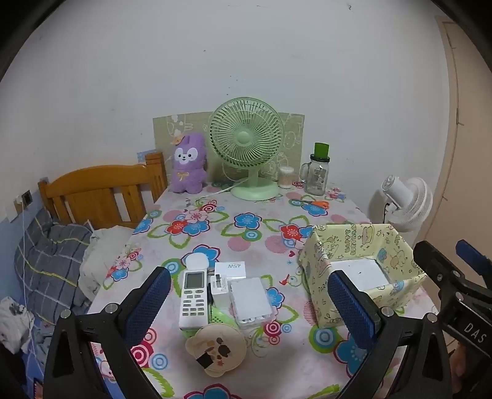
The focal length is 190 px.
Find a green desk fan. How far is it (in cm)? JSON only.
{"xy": [246, 129], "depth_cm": 46.2}
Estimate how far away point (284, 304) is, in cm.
28.9
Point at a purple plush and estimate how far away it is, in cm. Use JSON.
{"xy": [188, 176], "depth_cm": 62.7}
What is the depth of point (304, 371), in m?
0.183
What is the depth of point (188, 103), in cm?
59.3
